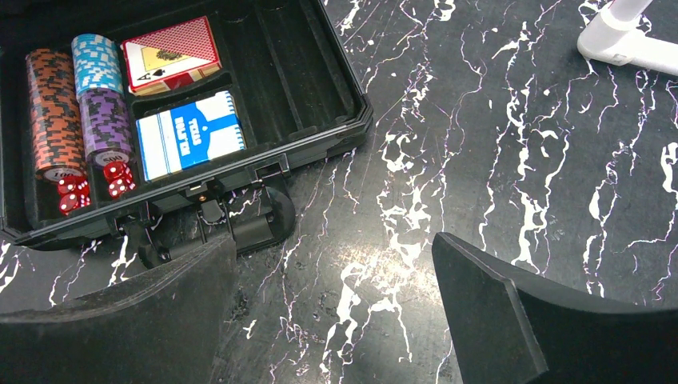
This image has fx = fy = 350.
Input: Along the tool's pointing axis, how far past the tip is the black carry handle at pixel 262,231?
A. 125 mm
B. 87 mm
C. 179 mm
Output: B.
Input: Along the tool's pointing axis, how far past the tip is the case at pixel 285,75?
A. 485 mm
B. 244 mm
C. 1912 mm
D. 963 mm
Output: B.
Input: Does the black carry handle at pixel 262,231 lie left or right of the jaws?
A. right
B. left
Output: B.
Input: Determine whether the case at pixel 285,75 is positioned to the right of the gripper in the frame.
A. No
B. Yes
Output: A.
